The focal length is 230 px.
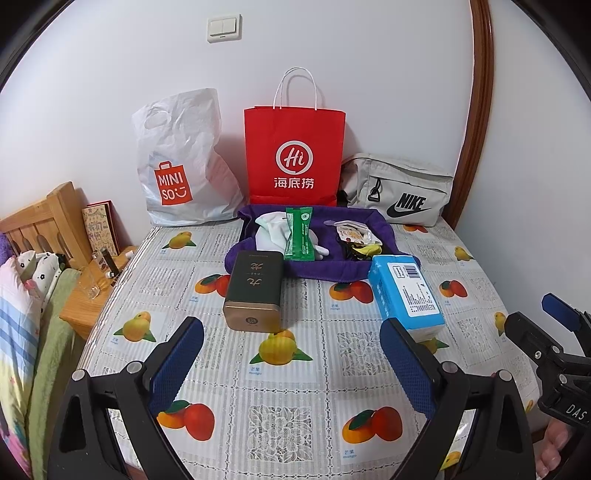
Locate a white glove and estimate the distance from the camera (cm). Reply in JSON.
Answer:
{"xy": [270, 232], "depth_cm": 43.2}

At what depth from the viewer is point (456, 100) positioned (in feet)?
1.520

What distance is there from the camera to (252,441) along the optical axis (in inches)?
8.15

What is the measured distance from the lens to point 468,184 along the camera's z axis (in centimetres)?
60.6

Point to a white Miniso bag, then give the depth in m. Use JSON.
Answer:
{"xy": [181, 166], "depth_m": 0.405}

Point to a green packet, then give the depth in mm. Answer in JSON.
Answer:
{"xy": [299, 234], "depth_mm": 430}

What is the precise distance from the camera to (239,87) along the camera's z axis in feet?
1.530

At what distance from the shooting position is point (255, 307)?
29.6 cm

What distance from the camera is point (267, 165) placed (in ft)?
1.664

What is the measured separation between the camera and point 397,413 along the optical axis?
0.232 metres

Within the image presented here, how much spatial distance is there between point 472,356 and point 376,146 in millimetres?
603

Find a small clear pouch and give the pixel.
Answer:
(353, 232)

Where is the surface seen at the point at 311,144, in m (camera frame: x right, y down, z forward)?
(0.045, -0.255, 0.471)

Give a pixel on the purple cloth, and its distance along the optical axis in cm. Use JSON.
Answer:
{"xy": [317, 270], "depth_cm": 40.5}

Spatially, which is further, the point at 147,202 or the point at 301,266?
the point at 147,202

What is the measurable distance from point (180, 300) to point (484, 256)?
0.889 meters

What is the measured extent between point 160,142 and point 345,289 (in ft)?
1.560

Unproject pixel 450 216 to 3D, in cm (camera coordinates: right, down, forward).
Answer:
(61.5, -15.4, 71.5)

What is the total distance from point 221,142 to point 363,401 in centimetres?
67.2

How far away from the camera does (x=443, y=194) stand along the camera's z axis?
54.6 cm

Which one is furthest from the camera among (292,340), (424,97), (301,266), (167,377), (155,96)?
(424,97)

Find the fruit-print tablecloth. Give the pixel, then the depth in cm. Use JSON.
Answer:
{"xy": [288, 406], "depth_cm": 24.8}

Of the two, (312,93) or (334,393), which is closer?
(334,393)
